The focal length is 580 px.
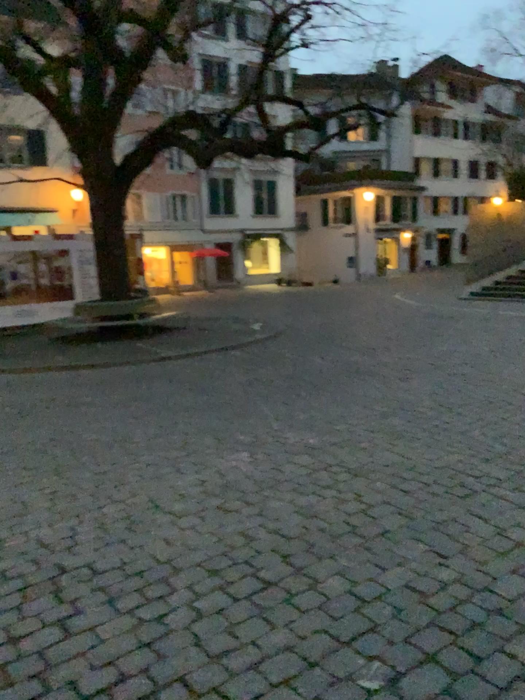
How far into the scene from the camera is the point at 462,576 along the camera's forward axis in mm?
2475

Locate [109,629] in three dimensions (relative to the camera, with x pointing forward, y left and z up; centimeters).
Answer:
(226, 59, -111)

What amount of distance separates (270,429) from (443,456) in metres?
1.50

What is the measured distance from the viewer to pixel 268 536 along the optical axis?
9.64 feet

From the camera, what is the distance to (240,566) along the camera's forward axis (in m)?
2.65

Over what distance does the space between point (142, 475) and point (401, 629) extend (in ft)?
7.33

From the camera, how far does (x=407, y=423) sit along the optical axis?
4805 millimetres

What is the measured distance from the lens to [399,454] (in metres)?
4.08

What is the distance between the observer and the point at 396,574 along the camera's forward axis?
8.25 ft

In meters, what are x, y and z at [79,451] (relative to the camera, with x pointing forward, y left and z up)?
(4.59, 1.43, -0.85)

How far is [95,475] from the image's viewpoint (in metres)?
3.99

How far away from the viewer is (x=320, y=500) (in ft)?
11.0

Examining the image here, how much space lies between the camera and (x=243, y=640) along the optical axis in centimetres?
214

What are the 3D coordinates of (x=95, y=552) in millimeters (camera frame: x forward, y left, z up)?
(2881, 817, -1036)

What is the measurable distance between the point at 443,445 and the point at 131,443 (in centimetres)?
242

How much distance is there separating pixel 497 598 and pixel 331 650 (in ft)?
2.43

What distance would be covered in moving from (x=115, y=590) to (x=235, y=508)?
3.03 feet
